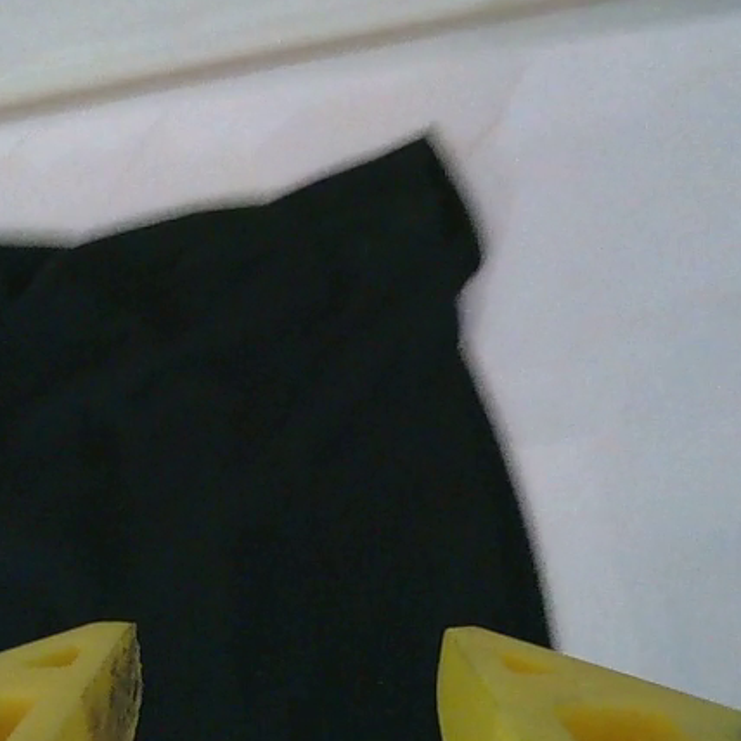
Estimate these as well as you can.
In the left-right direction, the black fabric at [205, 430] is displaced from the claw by 34 millimetres to the left.
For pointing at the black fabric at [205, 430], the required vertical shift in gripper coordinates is down.
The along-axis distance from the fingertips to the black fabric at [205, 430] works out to 175 millimetres.
